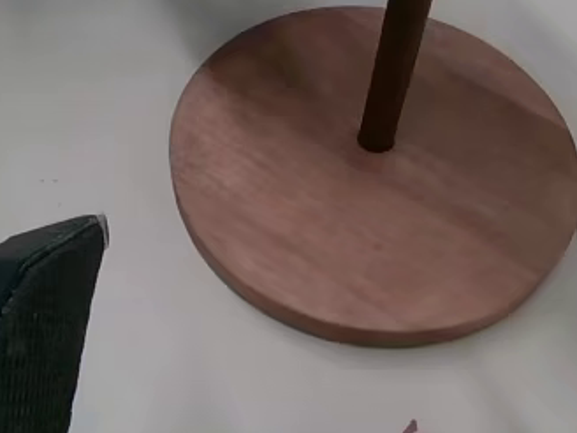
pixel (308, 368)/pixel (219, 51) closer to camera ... Pixel (308, 368).
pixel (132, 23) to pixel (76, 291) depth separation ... 7 inches.
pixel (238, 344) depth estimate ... 8 inches.
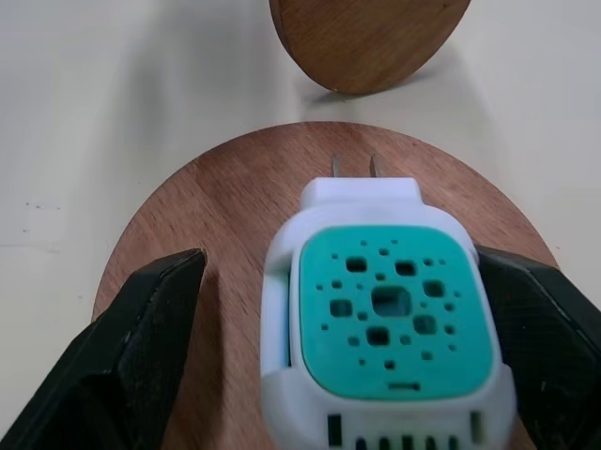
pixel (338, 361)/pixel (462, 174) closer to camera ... Pixel (338, 361).
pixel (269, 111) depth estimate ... 6 inches.
